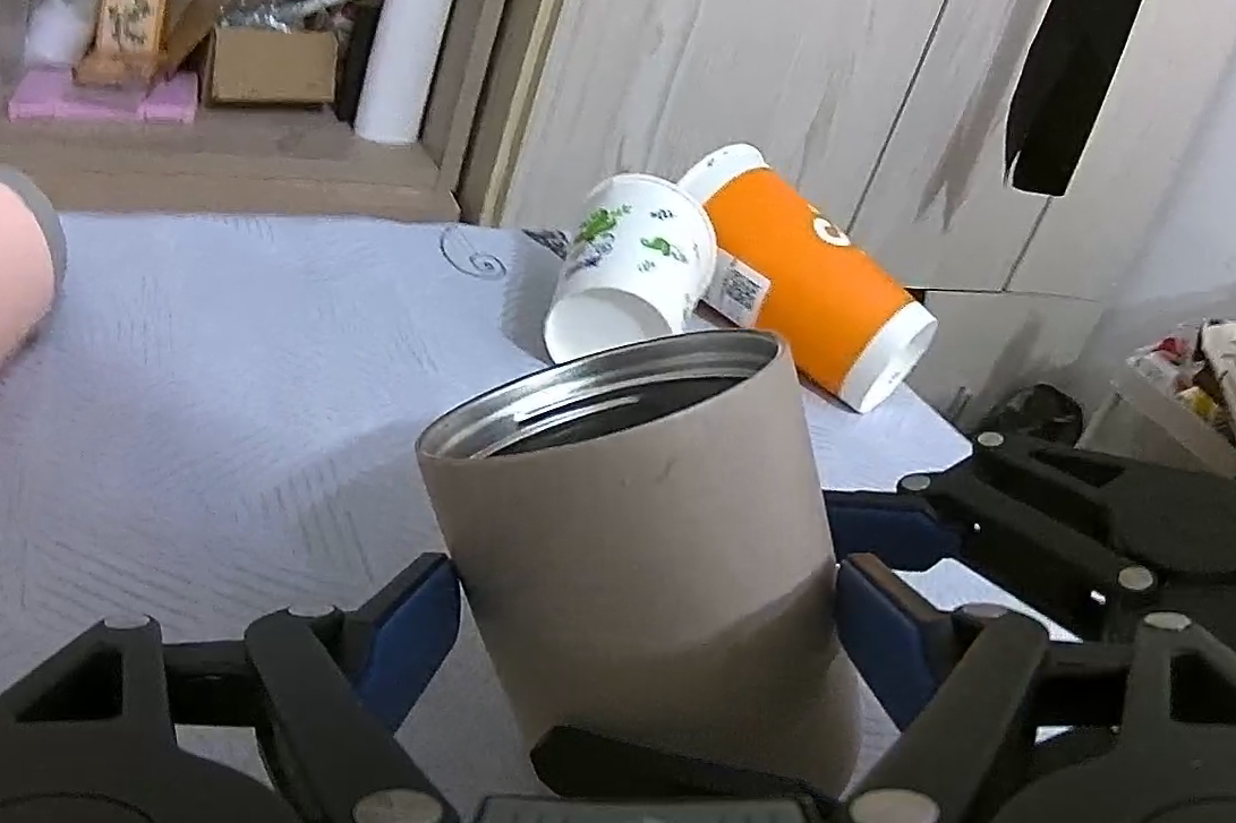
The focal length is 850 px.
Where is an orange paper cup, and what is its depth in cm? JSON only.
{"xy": [801, 294], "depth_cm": 39.8}
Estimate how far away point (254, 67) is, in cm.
66.6
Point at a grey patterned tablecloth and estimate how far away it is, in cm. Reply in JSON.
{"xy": [201, 396], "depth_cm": 26.3}
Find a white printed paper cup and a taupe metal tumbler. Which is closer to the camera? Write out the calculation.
White printed paper cup: at (631, 272), depth ≈ 32.9 cm
Taupe metal tumbler: at (631, 532), depth ≈ 12.3 cm
Compare the depths: 12.3 < 32.9
Closer to the camera: taupe metal tumbler
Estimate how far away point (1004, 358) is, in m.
1.246
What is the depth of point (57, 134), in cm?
55.2
